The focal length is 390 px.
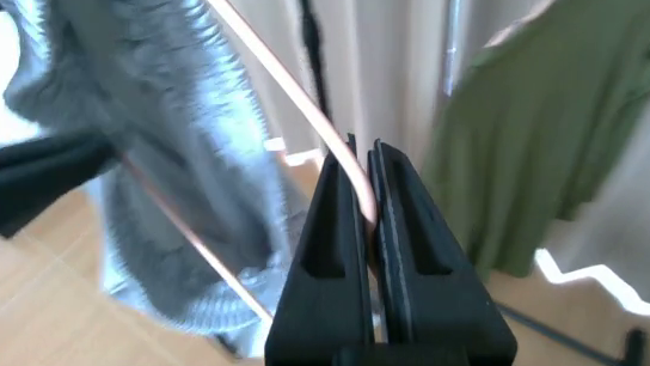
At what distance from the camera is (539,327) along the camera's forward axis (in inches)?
39.26

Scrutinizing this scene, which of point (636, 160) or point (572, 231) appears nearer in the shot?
point (636, 160)

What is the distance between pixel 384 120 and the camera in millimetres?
973

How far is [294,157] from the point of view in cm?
141.7

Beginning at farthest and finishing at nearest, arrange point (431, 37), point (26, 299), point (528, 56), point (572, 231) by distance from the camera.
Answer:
point (26, 299) > point (572, 231) > point (431, 37) > point (528, 56)

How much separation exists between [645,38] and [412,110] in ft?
1.62

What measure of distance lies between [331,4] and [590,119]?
21.96 inches

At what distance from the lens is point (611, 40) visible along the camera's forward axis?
17.21 inches

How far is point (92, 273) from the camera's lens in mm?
1423

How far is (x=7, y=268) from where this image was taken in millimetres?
1495

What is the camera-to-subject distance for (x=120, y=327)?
4.198ft

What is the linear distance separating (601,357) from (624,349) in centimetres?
5.9

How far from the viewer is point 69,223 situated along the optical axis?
1573mm

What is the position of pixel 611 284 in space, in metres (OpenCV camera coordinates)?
(0.766, 0.270, 1.021)

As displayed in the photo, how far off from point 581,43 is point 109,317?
1.46 meters

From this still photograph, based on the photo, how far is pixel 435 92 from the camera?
2.765 ft

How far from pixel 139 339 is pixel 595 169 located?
51.28 inches

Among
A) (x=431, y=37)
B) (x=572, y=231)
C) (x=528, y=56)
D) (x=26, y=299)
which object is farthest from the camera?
(x=26, y=299)

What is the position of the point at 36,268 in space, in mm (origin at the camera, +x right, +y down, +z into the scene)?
(-1073, 317, 1476)

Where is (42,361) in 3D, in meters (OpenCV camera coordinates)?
(-0.888, 0.561, 1.255)

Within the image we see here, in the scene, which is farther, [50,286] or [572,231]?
[50,286]

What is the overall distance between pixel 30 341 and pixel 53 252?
1.078 ft

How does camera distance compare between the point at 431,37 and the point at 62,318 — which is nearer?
the point at 431,37
